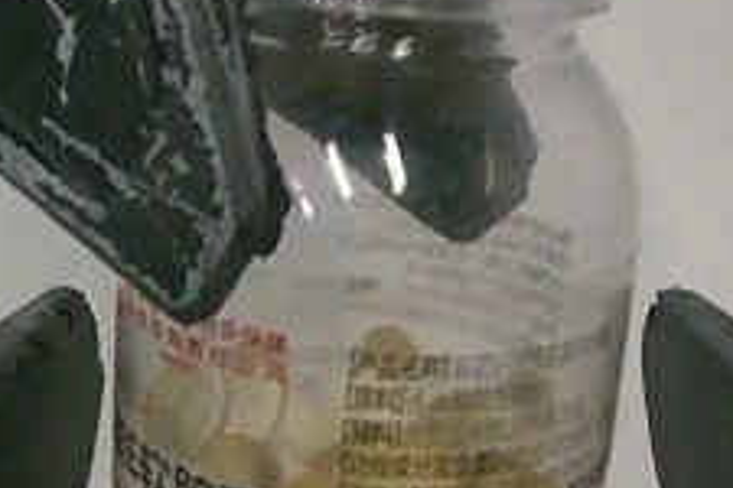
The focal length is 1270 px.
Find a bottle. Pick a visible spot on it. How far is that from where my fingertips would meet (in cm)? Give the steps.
Where the fingertips would meet: at (373, 319), depth ≈ 14.9 cm
Bottle: at (382, 486), depth ≈ 10.9 cm
Ahead = object depth - fingertip depth = 10.9 - 14.9 = -4.0 cm
Right of the fingertips ≈ 0.1 cm
Down from the fingertips ≈ 1.0 cm
Straight-line distance = sqrt(ahead^2 + right^2 + down^2) = sqrt((-4.0)^2 + 0.1^2 + 1.0^2) = 4.1 cm
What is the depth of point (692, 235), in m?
0.401
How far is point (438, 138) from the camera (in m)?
0.107
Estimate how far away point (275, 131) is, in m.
0.106
